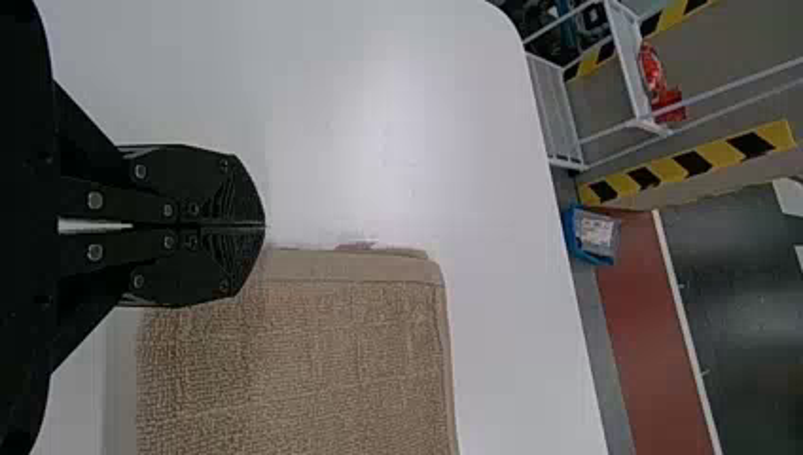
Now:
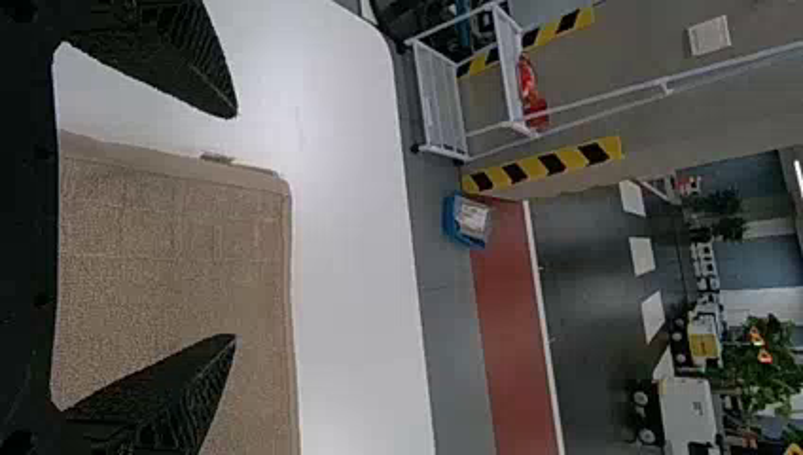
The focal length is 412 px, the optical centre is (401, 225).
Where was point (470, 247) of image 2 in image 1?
[596, 265]
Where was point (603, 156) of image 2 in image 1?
[765, 147]
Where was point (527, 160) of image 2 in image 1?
[659, 162]
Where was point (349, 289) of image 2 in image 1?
[505, 332]
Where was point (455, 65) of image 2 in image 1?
[561, 69]
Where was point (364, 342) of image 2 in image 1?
[529, 403]
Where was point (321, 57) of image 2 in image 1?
[447, 47]
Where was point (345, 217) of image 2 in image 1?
[492, 238]
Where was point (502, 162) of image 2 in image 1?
[627, 167]
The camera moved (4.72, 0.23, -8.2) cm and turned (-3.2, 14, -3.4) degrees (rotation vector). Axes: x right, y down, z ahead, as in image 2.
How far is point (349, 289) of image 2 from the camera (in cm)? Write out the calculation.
In image 1: (505, 332)
Lens distortion: small
Without the rotation = (505, 332) rotated by (3.2, -14, 3.4) degrees = (396, 308)
Shift in x = 396 − 349 = 47 px
Pixels from centre = 396 − 401 = -5 px
Depth = (focal length × move right − pixels from centre × move ahead) ÷ shift = (412 × 4.72 − (-5) × (-8.2)) ÷ 47 = (1944.64 − 41) ÷ 47 = 1903.64 ÷ 47 = 40.5 cm
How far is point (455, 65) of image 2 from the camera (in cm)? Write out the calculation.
In image 1: (561, 69)
Lens distortion: small
Without the rotation = (561, 69) rotated by (3.2, -14, 3.4) degrees = (464, 60)
Shift in x = 464 − 455 = 9 px, too small to triangulate
Estimated depth ≈ 222.9 cm
